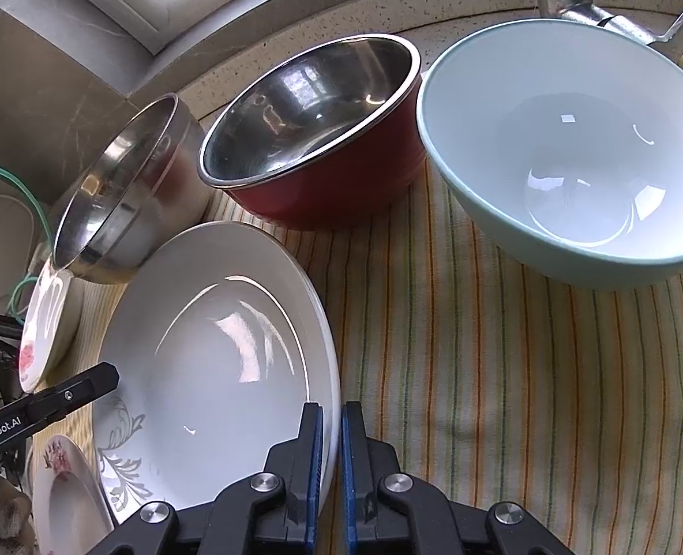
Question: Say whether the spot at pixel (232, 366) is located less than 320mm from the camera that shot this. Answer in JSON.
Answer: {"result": true}

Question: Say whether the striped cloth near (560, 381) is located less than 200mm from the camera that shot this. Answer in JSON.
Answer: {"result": true}

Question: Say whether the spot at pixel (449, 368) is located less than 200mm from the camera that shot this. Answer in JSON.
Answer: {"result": true}

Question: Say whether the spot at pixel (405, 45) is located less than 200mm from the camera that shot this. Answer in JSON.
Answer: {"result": true}

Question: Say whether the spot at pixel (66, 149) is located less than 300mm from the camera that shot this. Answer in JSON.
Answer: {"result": false}

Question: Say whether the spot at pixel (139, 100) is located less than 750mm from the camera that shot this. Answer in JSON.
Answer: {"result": true}

